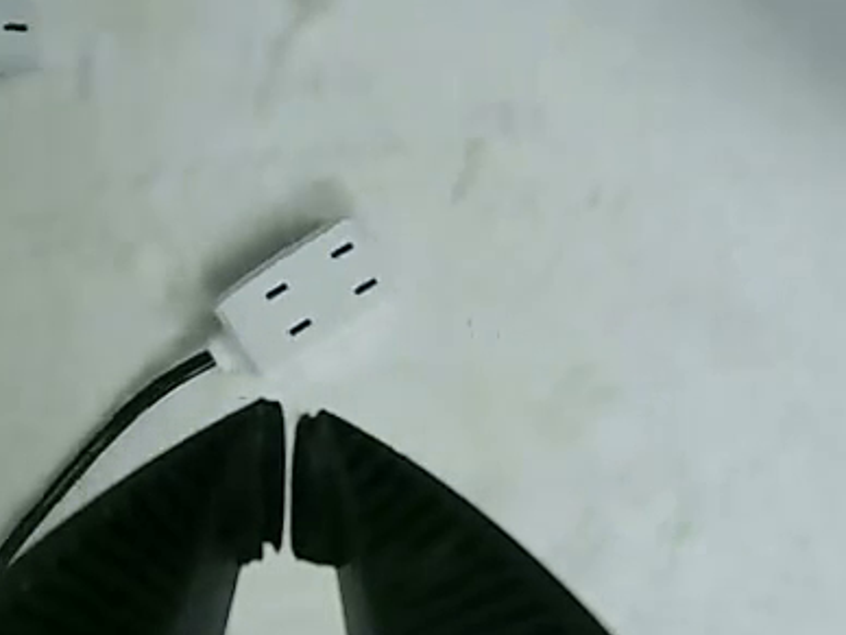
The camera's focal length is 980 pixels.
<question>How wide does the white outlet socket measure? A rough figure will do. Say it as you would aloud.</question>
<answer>Three centimetres</answer>
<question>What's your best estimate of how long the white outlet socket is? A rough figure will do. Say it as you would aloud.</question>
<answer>Five centimetres</answer>
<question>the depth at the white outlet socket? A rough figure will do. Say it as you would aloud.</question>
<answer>Twenty-eight centimetres</answer>
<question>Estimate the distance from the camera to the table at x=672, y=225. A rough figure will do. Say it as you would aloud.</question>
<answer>Twenty-nine centimetres</answer>
